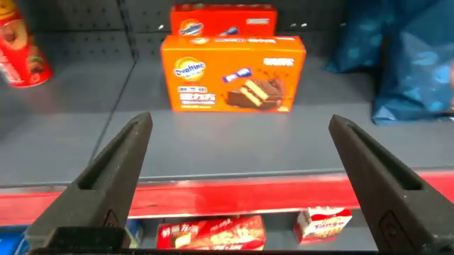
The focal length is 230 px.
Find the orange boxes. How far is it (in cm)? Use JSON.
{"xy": [232, 73], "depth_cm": 29.9}
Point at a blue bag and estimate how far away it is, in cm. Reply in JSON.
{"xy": [416, 60], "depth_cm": 30.3}
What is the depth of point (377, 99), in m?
0.349
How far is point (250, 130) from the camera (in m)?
0.316
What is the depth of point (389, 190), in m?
0.079
